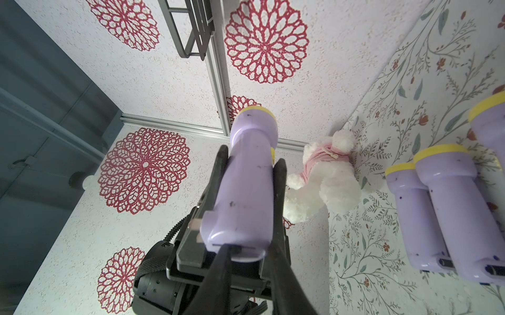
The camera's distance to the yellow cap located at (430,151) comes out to 7.9 inches.
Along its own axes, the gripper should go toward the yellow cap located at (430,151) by 8.0 inches to the right and 0.0 inches up.
